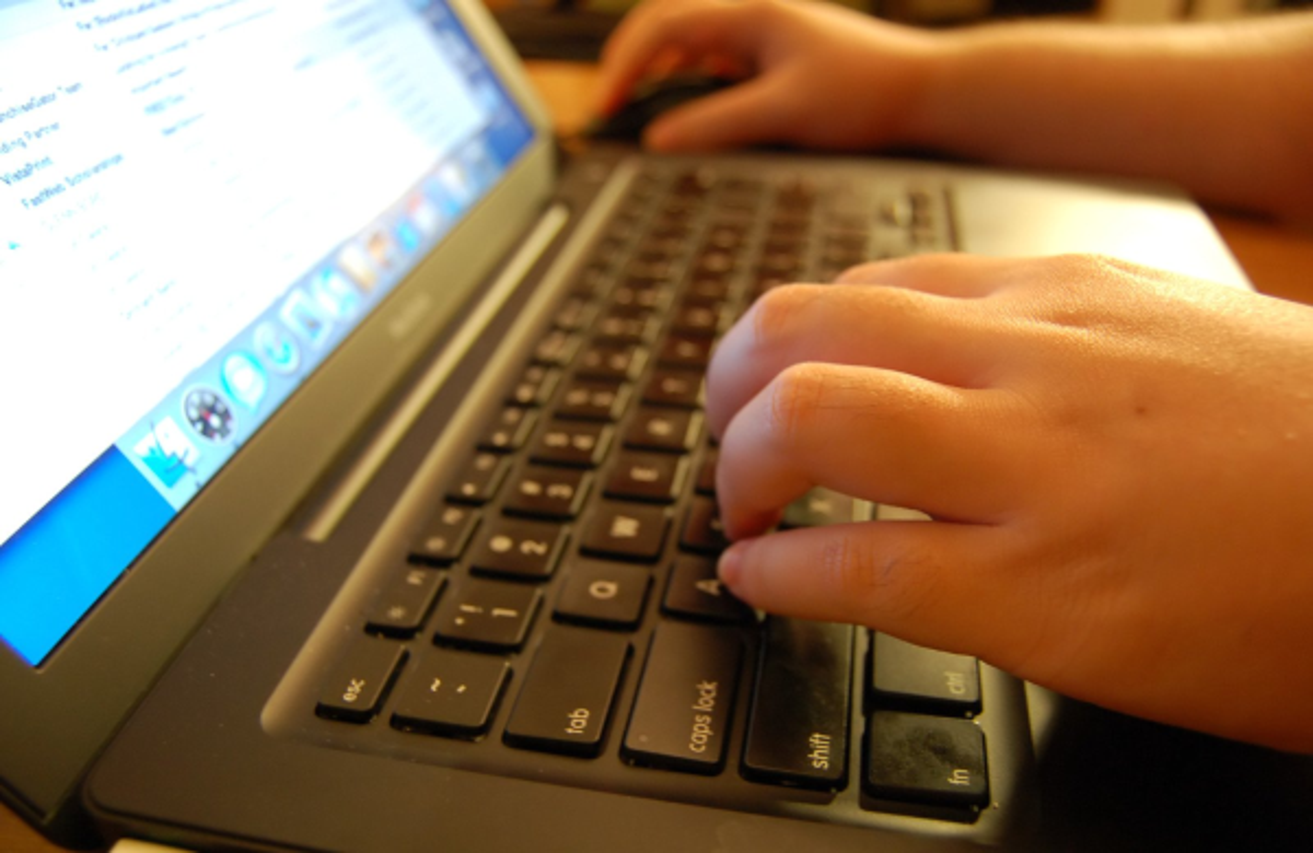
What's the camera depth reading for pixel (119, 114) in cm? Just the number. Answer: 20.8
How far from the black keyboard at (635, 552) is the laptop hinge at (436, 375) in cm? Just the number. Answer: 9.0
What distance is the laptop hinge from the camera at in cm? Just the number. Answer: 27.4
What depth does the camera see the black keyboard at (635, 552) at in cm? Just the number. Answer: 21.1
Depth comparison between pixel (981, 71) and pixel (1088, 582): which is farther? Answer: pixel (981, 71)
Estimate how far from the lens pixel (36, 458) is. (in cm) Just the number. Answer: 17.7
